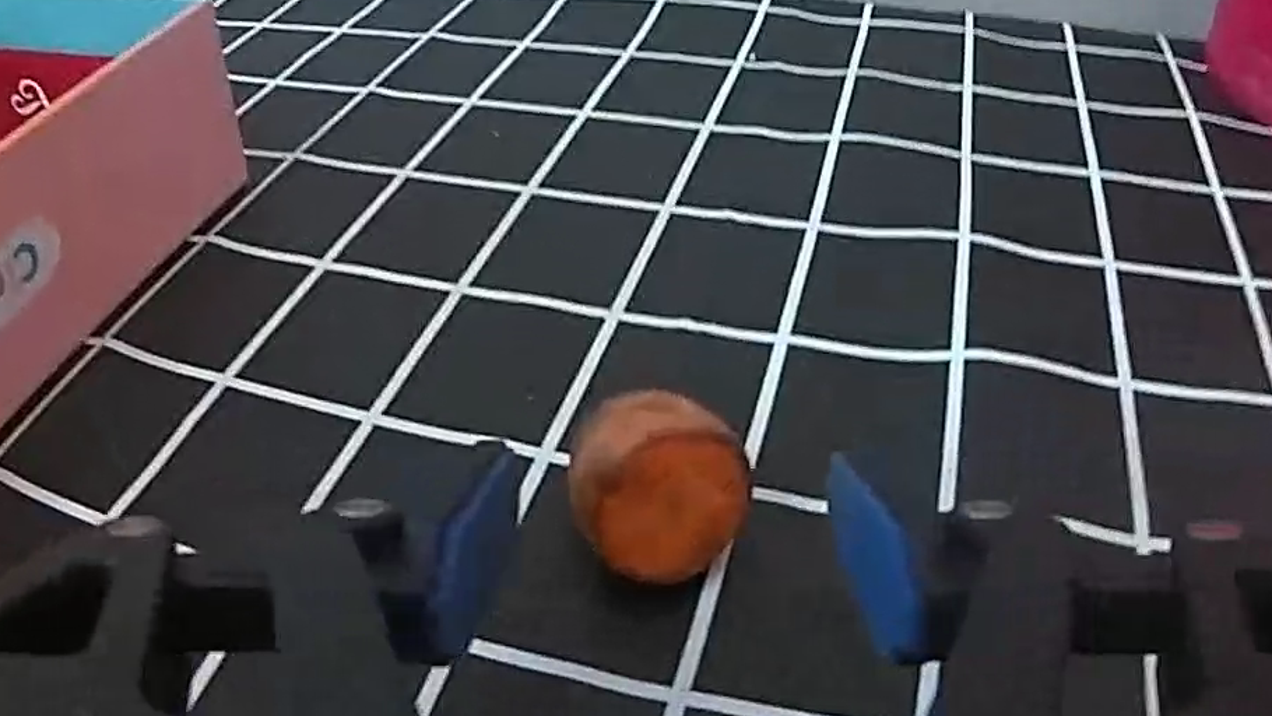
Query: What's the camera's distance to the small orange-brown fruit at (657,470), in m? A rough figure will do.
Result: Roughly 0.16 m.
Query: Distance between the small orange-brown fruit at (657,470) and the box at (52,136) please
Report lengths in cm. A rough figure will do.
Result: Around 15 cm, point to point.
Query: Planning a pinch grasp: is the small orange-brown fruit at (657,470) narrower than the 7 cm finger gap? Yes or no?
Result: yes
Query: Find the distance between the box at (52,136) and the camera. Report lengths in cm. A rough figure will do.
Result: It's roughly 20 cm from the lens.
